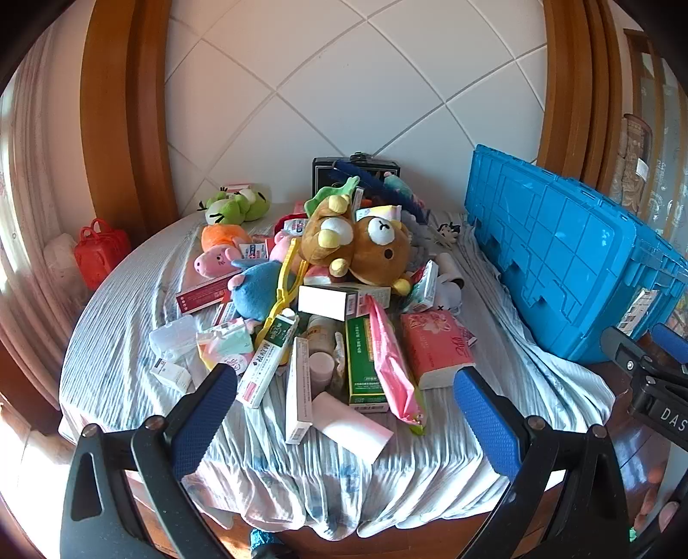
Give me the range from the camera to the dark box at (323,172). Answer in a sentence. The range from the camera to the dark box at (323,172) is 730 millimetres.
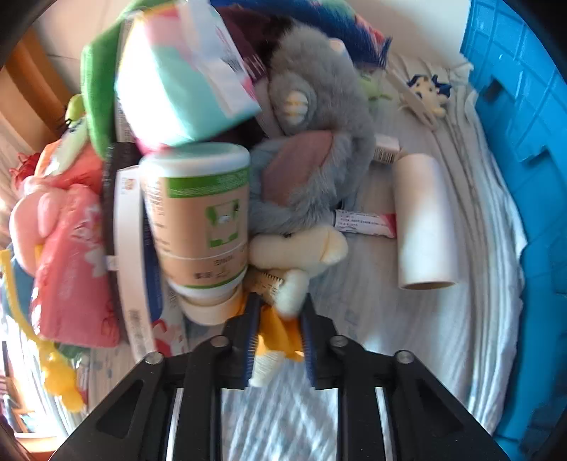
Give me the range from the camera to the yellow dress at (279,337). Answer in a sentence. The range from the camera to the yellow dress at (279,337) is 101 millimetres.
